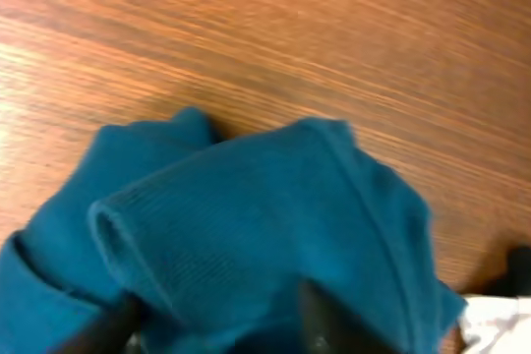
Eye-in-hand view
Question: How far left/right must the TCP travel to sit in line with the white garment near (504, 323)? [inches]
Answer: 6.8 to the right

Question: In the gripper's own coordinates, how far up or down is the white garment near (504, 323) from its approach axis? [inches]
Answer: 3.8 down

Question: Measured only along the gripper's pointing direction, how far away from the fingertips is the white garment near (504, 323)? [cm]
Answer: 7.4

